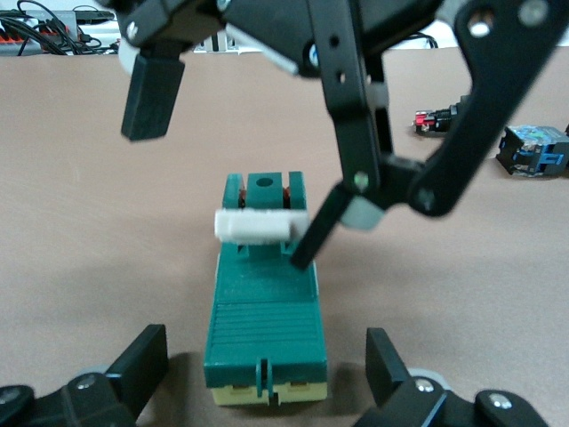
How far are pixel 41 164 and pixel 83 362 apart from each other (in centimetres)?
21.4

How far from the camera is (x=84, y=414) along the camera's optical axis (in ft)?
0.301

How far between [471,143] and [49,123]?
0.409m

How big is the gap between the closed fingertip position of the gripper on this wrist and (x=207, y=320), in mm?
31

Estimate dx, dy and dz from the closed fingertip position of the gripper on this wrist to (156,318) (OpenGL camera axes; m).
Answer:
(-0.052, 0.013, -0.001)

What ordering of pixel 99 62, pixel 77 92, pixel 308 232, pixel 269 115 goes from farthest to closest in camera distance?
pixel 99 62, pixel 77 92, pixel 269 115, pixel 308 232

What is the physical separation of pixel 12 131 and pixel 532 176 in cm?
48.3

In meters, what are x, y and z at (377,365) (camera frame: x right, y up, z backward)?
(0.034, -0.056, -0.130)

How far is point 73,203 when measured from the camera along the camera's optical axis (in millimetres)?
243

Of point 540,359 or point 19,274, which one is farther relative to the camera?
point 19,274

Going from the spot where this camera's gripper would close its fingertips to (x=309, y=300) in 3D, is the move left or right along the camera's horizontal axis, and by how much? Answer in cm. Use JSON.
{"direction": "right", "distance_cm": 1.9}

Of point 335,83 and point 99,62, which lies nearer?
point 335,83

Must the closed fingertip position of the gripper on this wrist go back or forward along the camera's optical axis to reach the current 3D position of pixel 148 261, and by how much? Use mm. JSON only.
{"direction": "forward", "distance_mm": 32}

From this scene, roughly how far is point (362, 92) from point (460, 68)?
55.3 cm

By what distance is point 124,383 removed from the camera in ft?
0.374

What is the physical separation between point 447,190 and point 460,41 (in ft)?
0.131

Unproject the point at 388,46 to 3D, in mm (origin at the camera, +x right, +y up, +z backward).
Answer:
(32, 53, -107)

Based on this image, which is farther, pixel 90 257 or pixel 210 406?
pixel 90 257

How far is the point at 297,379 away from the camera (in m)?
0.119

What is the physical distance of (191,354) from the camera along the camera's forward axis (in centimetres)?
15.0

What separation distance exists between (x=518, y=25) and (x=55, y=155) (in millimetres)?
341

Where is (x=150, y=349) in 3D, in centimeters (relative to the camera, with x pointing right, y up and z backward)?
(-5.4, -5.2, -13.6)

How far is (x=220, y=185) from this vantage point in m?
0.262

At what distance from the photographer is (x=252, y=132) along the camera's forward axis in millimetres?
342

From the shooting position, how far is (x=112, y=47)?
0.674 meters

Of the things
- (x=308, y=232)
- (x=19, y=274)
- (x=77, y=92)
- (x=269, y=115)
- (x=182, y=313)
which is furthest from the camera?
(x=77, y=92)

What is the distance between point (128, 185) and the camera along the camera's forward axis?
0.262m
